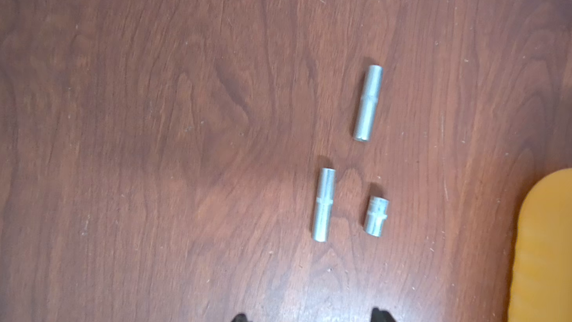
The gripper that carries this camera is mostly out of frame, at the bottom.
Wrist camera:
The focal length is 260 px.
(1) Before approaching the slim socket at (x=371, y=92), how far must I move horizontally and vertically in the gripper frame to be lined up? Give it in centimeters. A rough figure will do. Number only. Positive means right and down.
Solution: 4, -5
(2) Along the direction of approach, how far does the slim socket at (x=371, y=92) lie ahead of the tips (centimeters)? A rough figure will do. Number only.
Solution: 12
